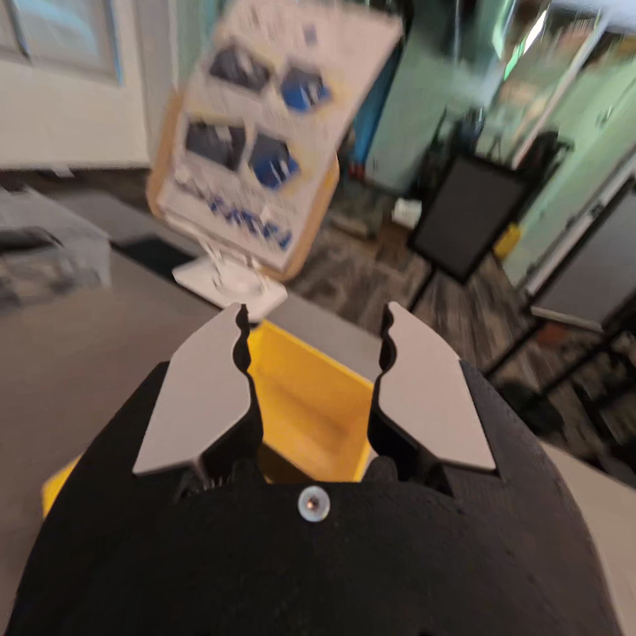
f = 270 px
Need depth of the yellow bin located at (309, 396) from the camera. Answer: approximately 17.1 inches
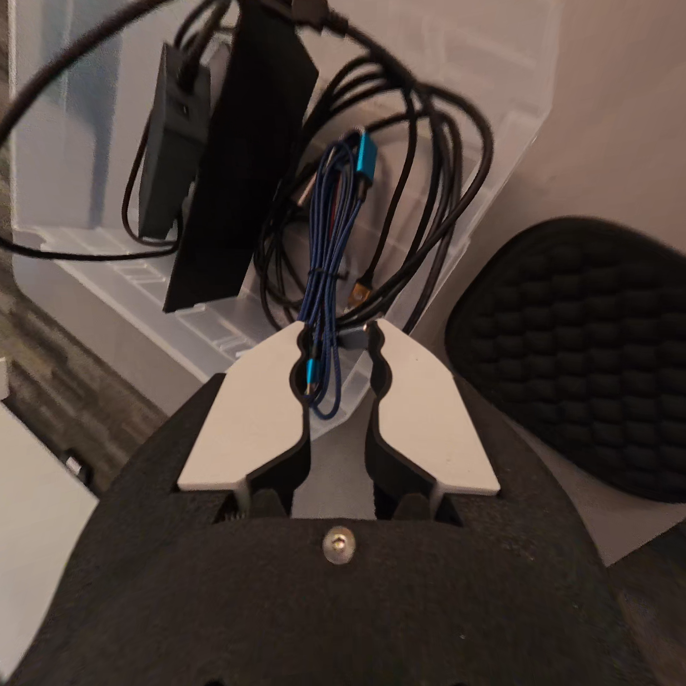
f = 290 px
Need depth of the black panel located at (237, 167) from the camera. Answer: approximately 7.4 inches
